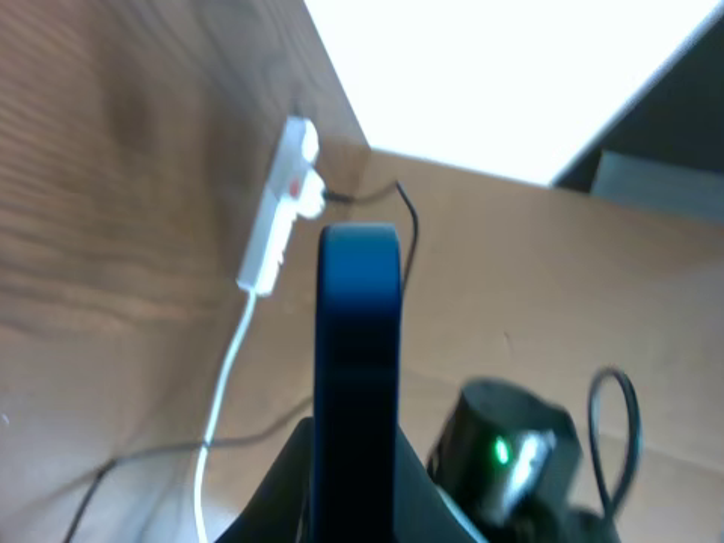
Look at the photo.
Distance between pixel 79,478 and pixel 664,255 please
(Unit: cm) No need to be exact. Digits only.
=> 91
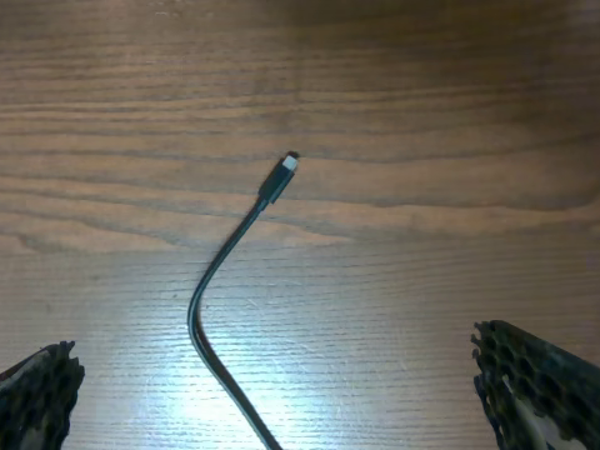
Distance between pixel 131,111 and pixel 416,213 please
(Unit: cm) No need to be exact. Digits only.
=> 18
